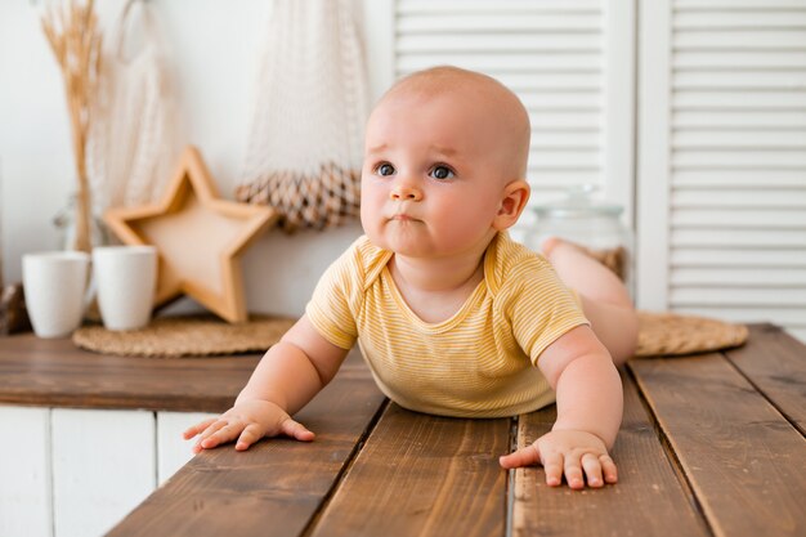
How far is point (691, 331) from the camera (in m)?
1.562
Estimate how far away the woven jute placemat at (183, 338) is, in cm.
163.1
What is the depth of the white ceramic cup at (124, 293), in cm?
169.2
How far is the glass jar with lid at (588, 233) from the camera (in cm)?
169.7
